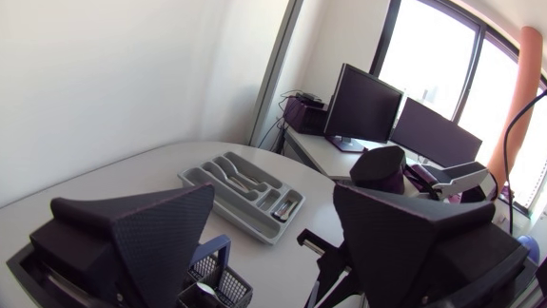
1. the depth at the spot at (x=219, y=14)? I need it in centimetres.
75.3 centimetres
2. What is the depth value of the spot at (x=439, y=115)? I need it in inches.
54.7 inches
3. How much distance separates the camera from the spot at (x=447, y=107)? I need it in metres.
1.815 metres
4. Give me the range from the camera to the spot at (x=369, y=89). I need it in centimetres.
128.6 centimetres
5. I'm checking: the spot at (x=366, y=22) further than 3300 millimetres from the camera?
No
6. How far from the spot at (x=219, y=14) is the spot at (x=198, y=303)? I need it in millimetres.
973 millimetres
